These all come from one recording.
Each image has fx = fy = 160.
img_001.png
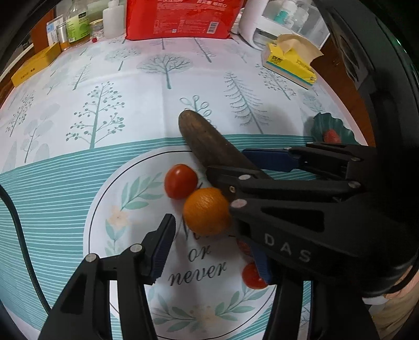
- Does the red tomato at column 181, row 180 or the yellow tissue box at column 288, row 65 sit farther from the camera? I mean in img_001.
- The yellow tissue box, I'd say.
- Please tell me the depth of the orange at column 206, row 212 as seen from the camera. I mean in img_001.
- About 110 millimetres.
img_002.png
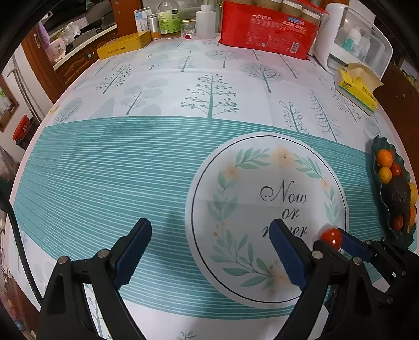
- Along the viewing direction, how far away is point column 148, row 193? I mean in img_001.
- It's roughly 139 millimetres from the lens.
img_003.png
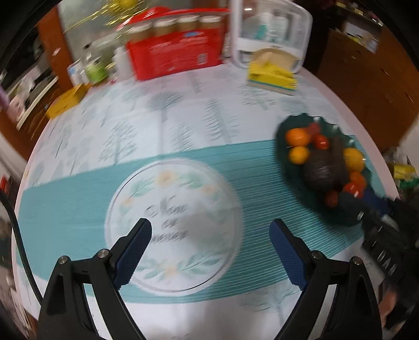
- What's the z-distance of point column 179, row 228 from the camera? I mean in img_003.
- I'd say 208 millimetres.
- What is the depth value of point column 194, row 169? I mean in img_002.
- Looks like 173 millimetres.
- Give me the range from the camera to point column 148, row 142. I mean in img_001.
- Roughly 159 millimetres.
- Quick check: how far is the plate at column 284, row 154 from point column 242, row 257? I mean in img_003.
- Around 171 millimetres, point to point.
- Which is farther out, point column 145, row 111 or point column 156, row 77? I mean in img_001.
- point column 156, row 77
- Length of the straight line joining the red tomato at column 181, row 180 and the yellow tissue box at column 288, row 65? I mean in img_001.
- 363 millimetres
